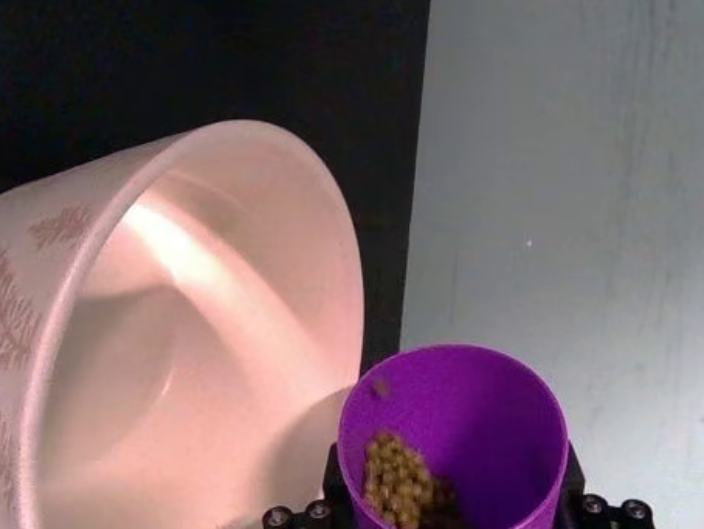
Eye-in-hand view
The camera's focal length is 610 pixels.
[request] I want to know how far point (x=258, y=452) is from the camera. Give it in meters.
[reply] 0.216 meters
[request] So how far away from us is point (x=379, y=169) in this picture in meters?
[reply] 0.400 meters
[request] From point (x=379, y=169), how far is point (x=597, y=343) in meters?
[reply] 0.413 meters
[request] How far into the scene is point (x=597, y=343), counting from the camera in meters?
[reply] 0.680 meters
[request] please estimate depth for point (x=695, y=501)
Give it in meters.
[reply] 0.636 meters
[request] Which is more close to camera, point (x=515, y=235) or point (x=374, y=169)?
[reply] point (x=374, y=169)
